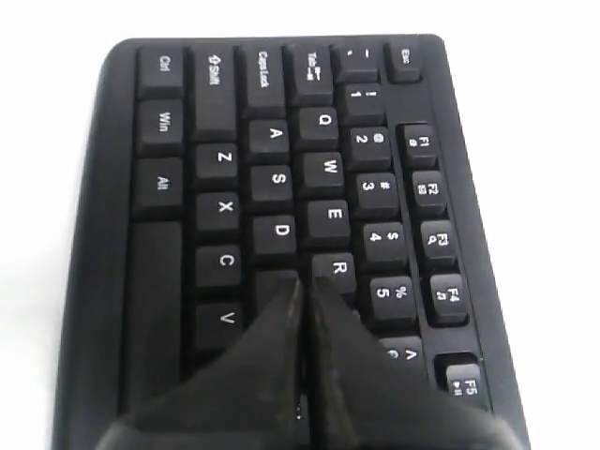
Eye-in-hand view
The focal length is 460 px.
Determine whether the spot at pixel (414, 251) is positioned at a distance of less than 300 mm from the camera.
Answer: Yes
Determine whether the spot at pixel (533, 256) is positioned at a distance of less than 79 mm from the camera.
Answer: No
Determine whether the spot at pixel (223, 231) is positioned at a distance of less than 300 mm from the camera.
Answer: Yes
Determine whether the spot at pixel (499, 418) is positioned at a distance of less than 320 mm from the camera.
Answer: Yes
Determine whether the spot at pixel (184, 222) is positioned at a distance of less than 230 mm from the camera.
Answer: Yes
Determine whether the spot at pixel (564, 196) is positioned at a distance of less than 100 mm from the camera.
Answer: No
